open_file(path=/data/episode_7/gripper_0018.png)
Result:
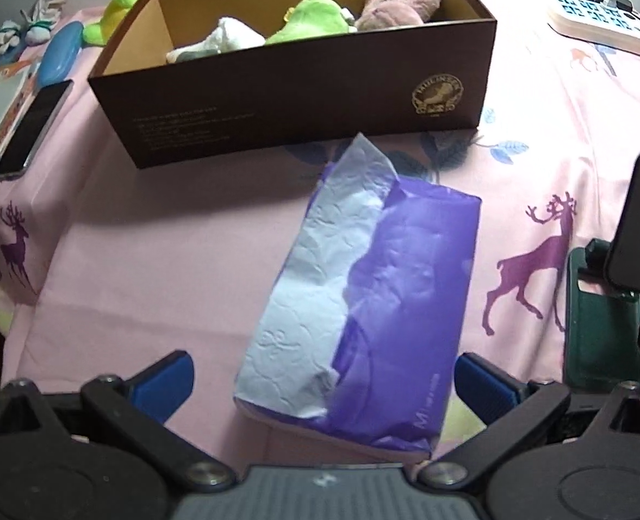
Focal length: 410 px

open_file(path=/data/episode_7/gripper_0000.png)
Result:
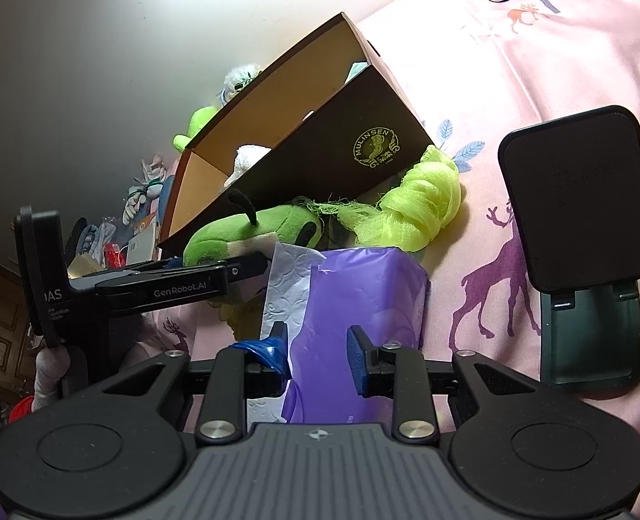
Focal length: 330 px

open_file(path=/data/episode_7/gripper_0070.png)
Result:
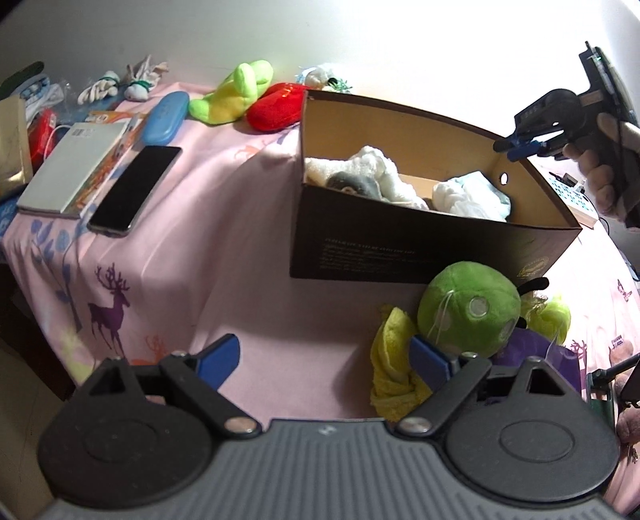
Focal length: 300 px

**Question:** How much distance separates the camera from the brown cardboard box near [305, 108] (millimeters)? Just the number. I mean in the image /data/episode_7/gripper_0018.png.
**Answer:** 311

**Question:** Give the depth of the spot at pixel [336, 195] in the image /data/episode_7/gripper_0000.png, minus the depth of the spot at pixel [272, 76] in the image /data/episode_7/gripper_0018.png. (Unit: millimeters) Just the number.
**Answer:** 75

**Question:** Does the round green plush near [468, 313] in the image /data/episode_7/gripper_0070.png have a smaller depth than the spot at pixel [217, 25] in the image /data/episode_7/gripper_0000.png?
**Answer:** yes

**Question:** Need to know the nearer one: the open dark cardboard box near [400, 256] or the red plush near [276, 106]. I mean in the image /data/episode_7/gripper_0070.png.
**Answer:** open dark cardboard box

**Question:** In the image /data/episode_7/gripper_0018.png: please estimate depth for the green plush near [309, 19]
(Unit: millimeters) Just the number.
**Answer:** 317

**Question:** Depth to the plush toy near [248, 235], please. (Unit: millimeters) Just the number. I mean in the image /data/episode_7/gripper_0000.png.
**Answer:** 273

